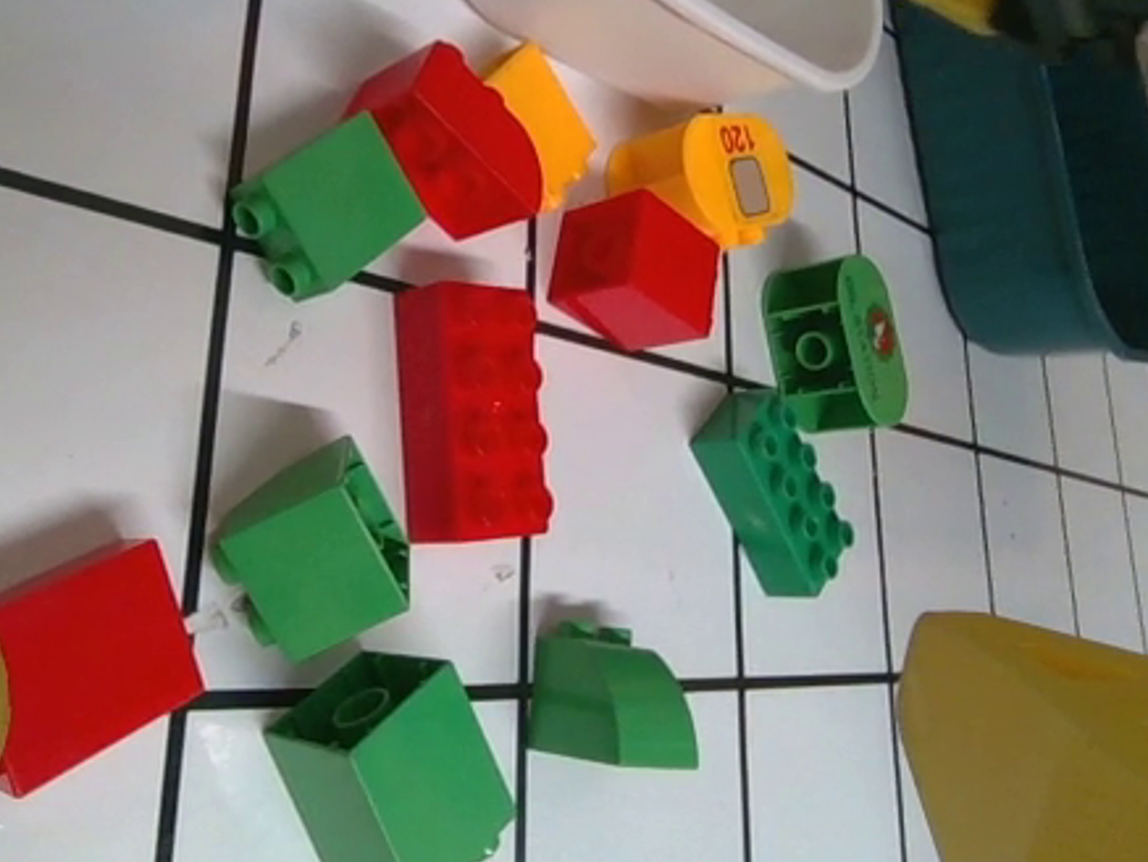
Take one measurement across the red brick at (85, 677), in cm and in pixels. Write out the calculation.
True span ~ 3.4 cm
Endpoints: (42, 577), (115, 745)
Span in pixels = sqrt((115 - 42)**2 + (745 - 577)**2) = 183 px
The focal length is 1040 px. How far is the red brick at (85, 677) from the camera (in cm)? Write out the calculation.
Depth = focal length * true span / span in pixels = 1040 * 3.4 / 183 = 19.3 cm
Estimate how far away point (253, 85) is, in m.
0.255
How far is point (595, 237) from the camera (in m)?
0.308
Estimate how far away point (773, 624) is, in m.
0.353
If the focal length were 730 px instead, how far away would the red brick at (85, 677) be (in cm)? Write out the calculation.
Depth = focal length * true span / span in pixels = 730 * 3.4 / 183 = 13.6 cm
